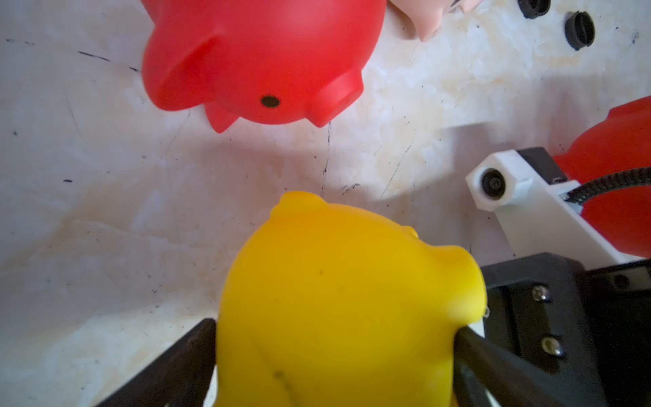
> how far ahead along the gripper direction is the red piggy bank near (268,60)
about 2.9 cm
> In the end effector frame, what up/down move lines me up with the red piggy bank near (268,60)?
9.3 cm up
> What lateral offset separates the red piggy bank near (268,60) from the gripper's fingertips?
2.1 cm to the left
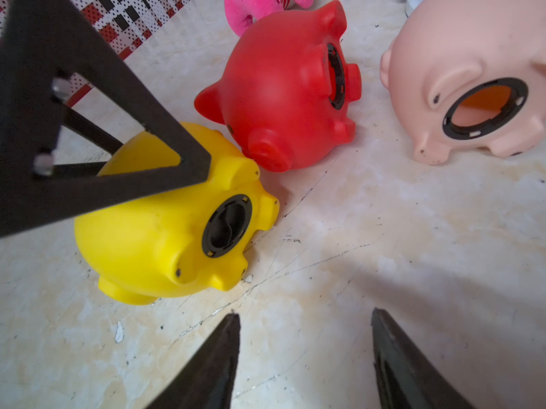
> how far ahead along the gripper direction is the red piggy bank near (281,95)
about 10.1 cm
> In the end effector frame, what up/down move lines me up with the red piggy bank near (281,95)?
7.8 cm up
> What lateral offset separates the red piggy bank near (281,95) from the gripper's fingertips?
1.5 cm to the left
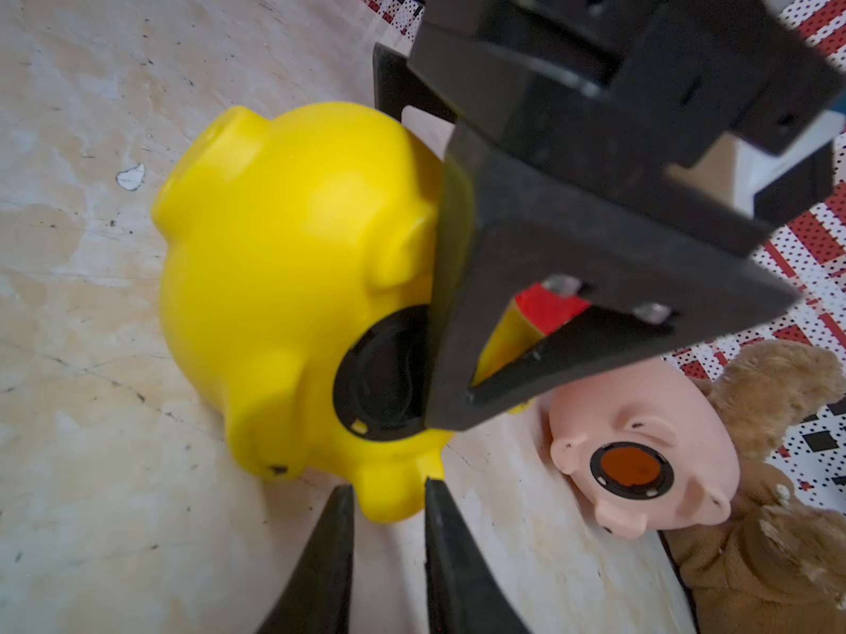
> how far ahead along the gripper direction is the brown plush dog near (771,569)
about 8.4 cm
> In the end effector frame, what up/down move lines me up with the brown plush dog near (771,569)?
17.0 cm down
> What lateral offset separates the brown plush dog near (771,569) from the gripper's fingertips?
26.5 cm to the right
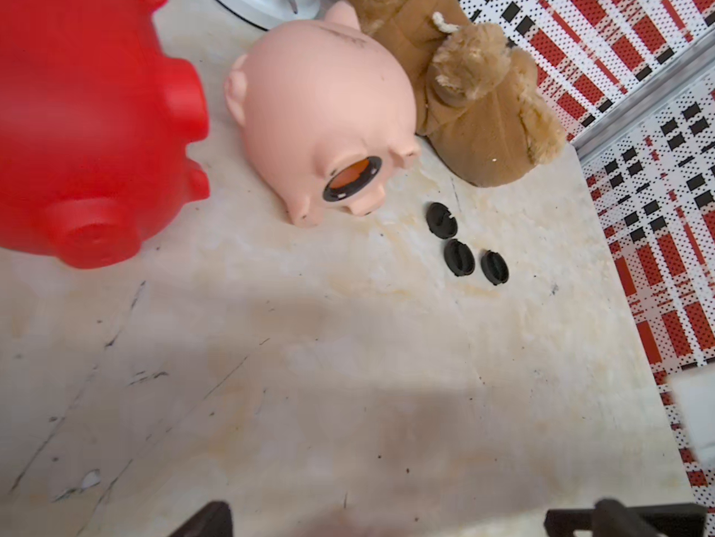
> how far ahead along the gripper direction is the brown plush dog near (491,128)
about 31.5 cm
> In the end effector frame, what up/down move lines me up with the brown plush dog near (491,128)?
7.0 cm up
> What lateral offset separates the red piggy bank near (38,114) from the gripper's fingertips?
11.6 cm to the left
